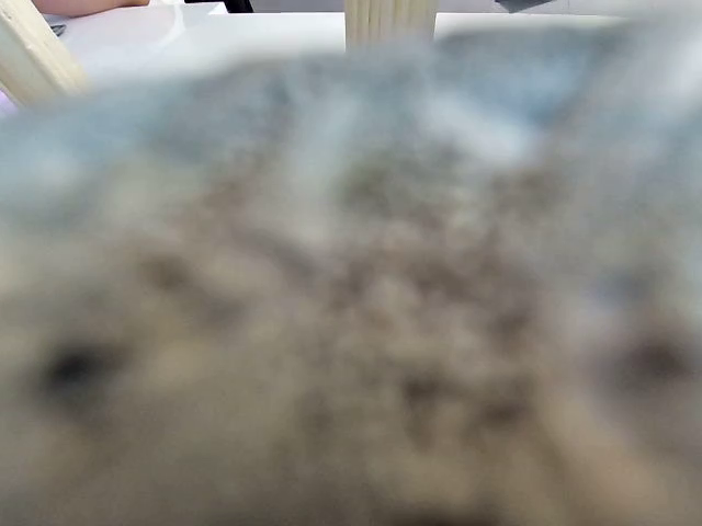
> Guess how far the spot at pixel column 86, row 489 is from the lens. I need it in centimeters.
The spot at pixel column 86, row 489 sits about 9.0 cm away.
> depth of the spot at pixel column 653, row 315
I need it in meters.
The camera is 0.073 m from the spot at pixel column 653, row 315.
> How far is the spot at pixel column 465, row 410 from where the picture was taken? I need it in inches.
Somewhere near 2.7 in.
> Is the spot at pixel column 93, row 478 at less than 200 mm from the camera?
yep
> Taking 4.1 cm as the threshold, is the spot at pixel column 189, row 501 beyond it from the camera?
yep
